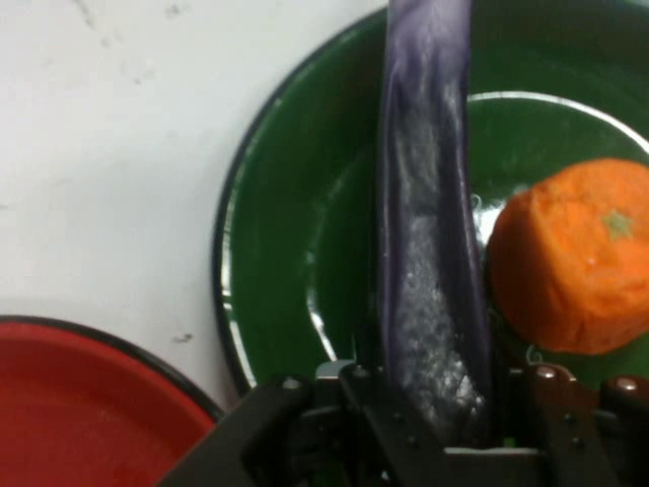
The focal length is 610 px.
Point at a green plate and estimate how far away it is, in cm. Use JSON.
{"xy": [275, 275], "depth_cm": 25.0}
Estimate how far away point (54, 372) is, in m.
0.229
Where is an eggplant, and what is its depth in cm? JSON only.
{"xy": [431, 255], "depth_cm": 17.3}
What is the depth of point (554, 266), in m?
0.197
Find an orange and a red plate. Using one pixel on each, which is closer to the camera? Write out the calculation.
Orange: pixel (573, 255), depth ≈ 19.6 cm
Red plate: pixel (82, 407), depth ≈ 23.1 cm
Depths: 19.6 < 23.1
Answer: orange
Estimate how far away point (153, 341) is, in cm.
26.0
